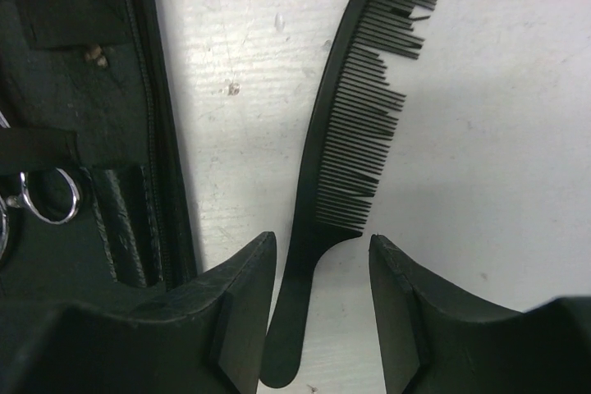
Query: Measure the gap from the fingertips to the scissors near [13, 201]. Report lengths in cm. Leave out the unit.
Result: 13.0
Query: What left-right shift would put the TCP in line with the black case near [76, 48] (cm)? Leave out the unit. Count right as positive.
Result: -9.4
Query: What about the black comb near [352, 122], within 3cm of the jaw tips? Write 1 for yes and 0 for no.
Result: 0
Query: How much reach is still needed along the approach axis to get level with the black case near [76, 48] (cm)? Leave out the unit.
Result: 4.9
